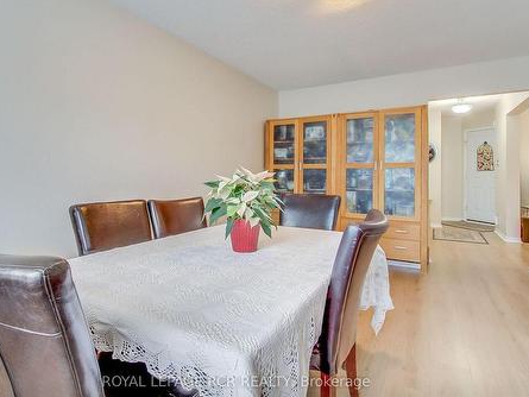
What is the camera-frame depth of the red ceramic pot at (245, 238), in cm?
138.8
